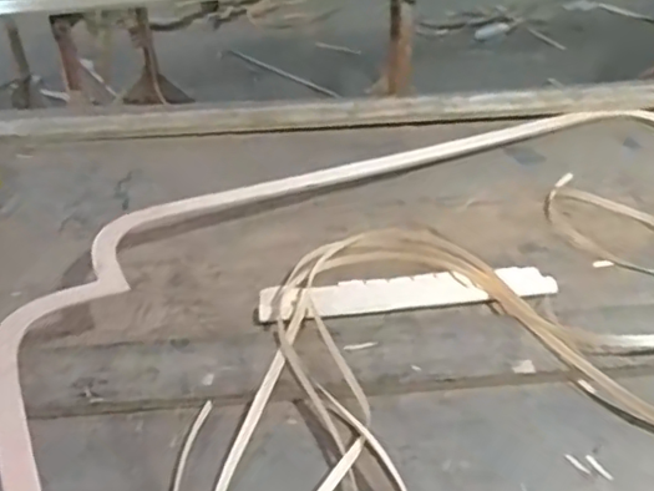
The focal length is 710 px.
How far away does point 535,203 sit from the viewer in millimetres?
1212

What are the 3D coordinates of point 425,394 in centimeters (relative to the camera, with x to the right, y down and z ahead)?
(11.9, 18.0, 86.4)

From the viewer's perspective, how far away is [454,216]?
118.7cm

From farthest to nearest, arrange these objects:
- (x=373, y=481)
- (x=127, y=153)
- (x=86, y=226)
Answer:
(x=127, y=153) > (x=86, y=226) > (x=373, y=481)

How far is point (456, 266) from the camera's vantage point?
1078 mm

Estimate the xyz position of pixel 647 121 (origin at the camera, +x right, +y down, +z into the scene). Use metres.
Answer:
(0.633, -0.245, 1.432)

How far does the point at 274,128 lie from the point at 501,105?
47.4cm

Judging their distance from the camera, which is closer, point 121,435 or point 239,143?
point 121,435

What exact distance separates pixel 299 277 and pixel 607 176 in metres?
0.624

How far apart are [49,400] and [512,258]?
0.685m

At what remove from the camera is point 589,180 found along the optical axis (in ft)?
4.230

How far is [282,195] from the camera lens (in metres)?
1.220

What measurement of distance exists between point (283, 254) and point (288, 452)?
1.196 ft

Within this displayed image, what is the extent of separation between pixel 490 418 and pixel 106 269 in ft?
1.834

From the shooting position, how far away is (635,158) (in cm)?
133.7

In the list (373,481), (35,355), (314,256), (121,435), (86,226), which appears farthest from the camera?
(86,226)

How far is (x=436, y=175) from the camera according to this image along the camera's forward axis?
1286 mm

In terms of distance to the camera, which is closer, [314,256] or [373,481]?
[373,481]

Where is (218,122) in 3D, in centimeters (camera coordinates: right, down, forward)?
(-22.4, -25.4, 146.2)

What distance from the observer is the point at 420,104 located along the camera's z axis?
149.1 cm

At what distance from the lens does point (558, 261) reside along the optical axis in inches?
42.59

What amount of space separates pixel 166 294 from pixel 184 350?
0.149 m

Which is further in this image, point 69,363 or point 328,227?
point 328,227
